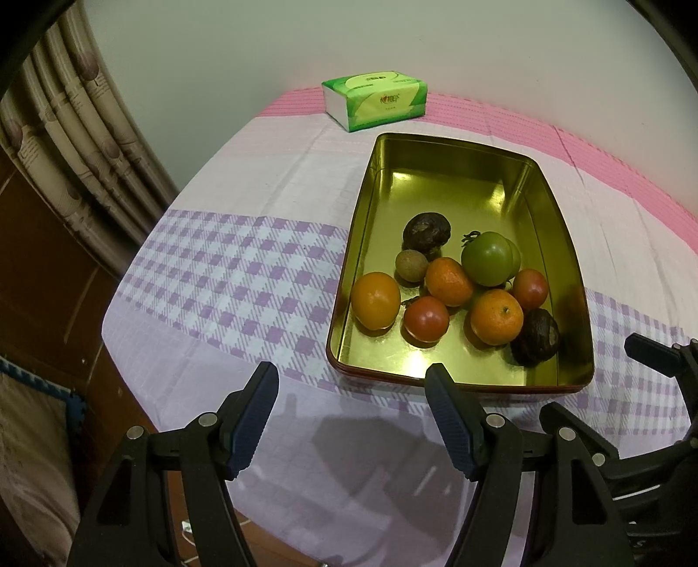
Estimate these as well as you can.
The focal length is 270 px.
The image puts point (x=477, y=324) at a depth of 16.7 cm.
The image puts point (x=421, y=258) at a depth of 19.4 cm.
From the viewpoint of this photo, point (x=410, y=364) is 17.8 cm away.
Along the camera's viewing axis, point (x=177, y=179) is 83.4 cm out.
Point (x=399, y=475) has a depth from the camera of 14.4 cm.
Point (x=327, y=130) is at a depth of 33.7 cm.
The depth of point (x=145, y=157) is 67.8 cm.
The real-world distance between point (x=410, y=364) and point (x=399, y=475) is approximately 7.7 cm.
